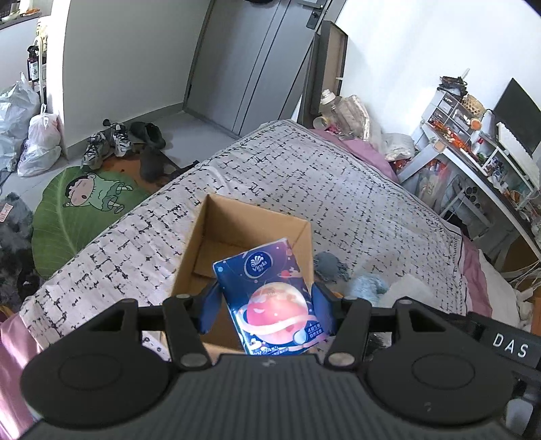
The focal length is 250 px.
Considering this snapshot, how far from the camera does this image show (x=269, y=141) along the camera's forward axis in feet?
2.121

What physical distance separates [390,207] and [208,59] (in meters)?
1.389

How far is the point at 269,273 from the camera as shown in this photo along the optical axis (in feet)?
0.462

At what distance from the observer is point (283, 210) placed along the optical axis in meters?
0.494

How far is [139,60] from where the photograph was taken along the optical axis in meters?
0.983

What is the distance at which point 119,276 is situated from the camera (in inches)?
11.42

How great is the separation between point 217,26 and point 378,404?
5.547ft

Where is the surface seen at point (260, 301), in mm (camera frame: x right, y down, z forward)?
(-4, 41, 133)

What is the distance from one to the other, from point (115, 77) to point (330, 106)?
104.3cm

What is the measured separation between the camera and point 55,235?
0.690m

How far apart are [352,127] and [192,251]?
34.47 inches

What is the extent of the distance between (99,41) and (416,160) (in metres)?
1.423

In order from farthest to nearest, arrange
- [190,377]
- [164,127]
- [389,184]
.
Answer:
1. [164,127]
2. [389,184]
3. [190,377]

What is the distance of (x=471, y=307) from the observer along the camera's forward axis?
489 millimetres

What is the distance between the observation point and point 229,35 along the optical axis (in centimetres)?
115.4

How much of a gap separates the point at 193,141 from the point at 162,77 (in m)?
0.463

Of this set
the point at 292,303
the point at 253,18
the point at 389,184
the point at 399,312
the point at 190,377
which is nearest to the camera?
the point at 190,377

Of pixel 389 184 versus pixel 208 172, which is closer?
pixel 208 172

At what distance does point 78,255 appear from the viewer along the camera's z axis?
0.279 metres

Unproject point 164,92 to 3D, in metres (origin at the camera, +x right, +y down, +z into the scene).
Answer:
(-0.648, -0.828, 1.317)

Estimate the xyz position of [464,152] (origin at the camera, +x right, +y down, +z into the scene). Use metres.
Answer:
(0.811, -0.303, 0.774)

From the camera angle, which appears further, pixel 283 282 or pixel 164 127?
pixel 164 127

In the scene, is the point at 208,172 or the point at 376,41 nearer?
the point at 208,172
